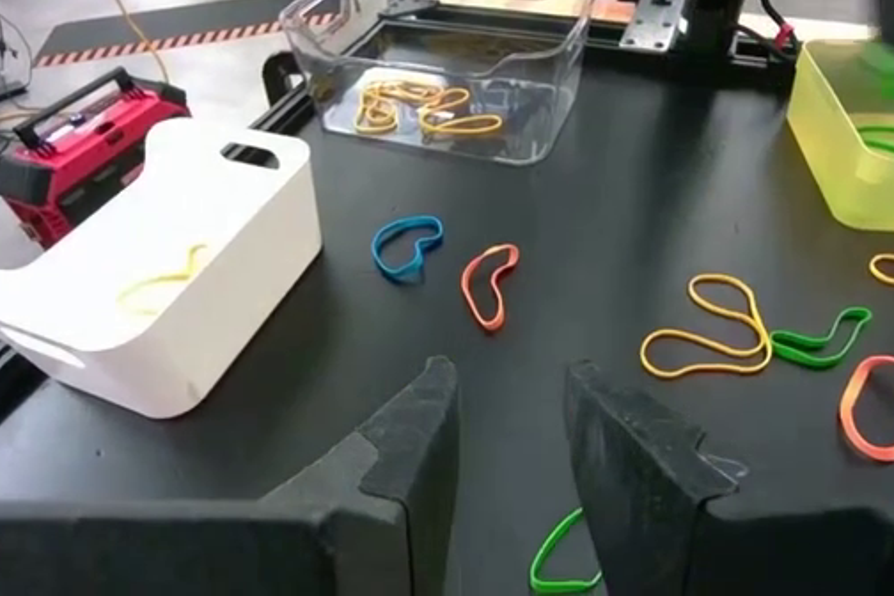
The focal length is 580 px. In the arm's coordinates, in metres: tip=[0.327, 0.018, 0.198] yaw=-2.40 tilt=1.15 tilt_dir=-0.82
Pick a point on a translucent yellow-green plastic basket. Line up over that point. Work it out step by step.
Translucent yellow-green plastic basket: pixel (884, 188)
Spot straight below the gripper: below the image
Error right in the image ≈ 0.278 m
Error up in the image ≈ 0.262 m
Image right, in the arm's axes = (cos(yaw), sin(yaw)) = (cos(-2.40), sin(-2.40)) = (-0.737, -0.675)
Image up, in the arm's axes = (-sin(yaw), cos(yaw)) = (0.675, -0.737)
Move = error right × image right + error up × image up = 0.278 × (-0.737, -0.675) + 0.262 × (0.675, -0.737) = (-0.028, -0.381) m
Goal = tip + move = (0.327, 0.018) + (-0.028, -0.381) = (0.299, -0.363) m
Length of the move = √((-0.028)² + (-0.381)²) = 0.382 m
Lined up to begin with (within 0.02 m)? 0.382 ≥ 0.02, so no
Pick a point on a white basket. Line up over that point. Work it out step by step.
White basket: pixel (146, 362)
Spot straight below the gripper: below the image
Error right in the image ≈ -0.179 m
Error up in the image ≈ 0.119 m
Image right, in the arm's axes = (cos(yaw), sin(yaw)) = (cos(-2.40), sin(-2.40)) = (-0.737, -0.675)
Image up, in the arm's axes = (-sin(yaw), cos(yaw)) = (0.675, -0.737)
Move = error right × image right + error up × image up = -0.179 × (-0.737, -0.675) + 0.119 × (0.675, -0.737) = (0.212, 0.033) m
Goal = tip + move = (0.327, 0.018) + (0.212, 0.033) = (0.539, 0.051) m
Length of the move = √(0.212² + 0.033²) = 0.215 m
Lined up to begin with (within 0.02 m)? 0.215 ≥ 0.02, so no
